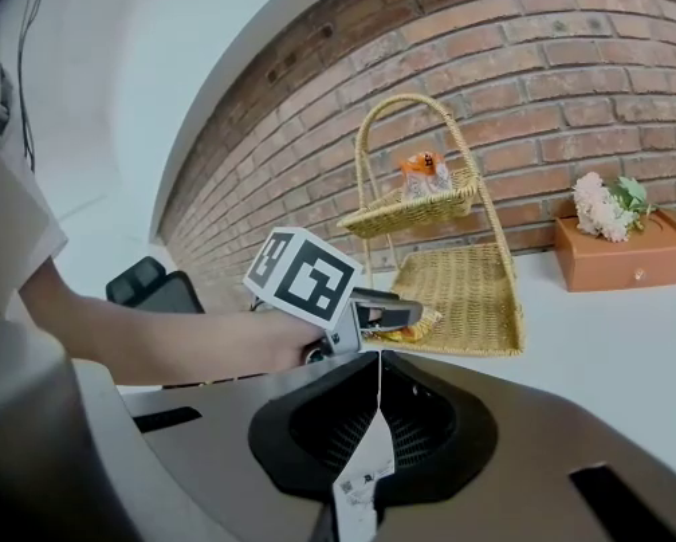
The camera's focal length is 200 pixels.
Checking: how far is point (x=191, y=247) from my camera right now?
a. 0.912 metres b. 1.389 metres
b
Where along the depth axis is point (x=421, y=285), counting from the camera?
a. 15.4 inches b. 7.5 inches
a
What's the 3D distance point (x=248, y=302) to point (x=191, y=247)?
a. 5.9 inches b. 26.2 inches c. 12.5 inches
b
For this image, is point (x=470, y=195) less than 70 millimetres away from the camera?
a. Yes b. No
b
